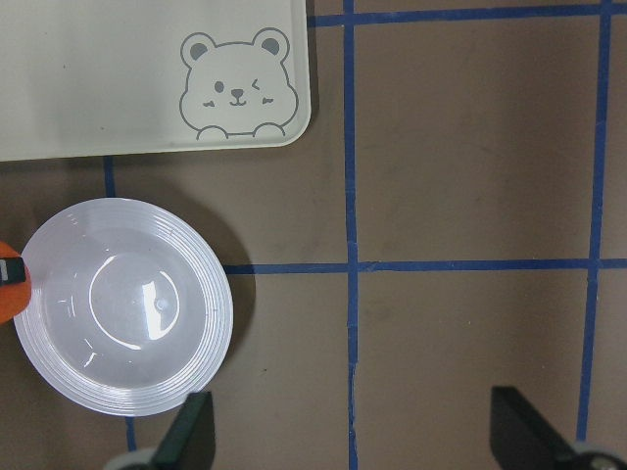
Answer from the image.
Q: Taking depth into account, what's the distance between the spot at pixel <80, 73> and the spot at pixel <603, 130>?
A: 50.7 cm
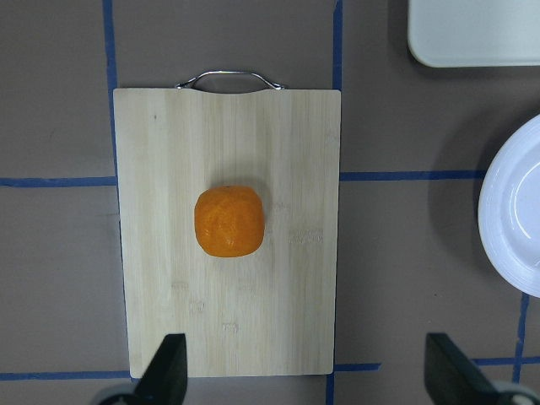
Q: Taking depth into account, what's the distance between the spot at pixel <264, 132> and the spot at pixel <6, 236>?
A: 31.5 cm
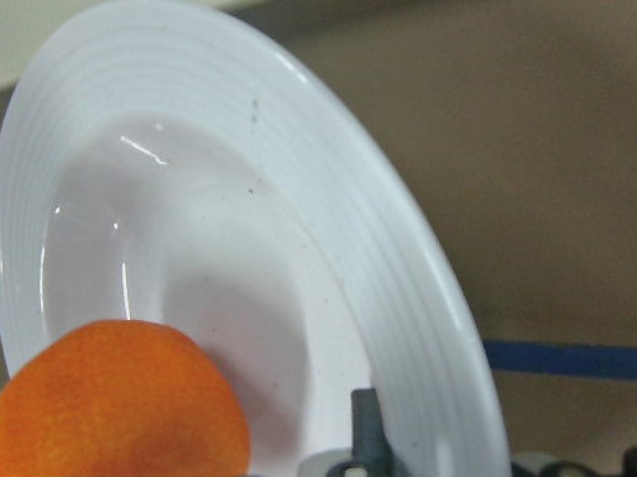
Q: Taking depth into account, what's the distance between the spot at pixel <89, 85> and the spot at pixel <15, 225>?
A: 7.5 cm
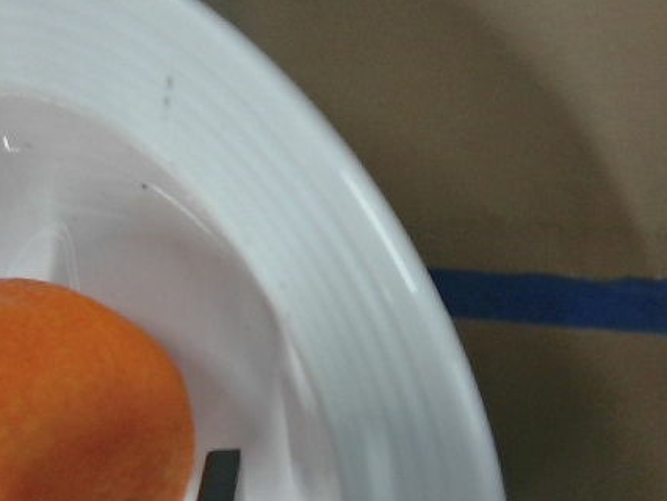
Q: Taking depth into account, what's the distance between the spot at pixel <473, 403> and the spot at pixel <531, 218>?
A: 3.7 cm
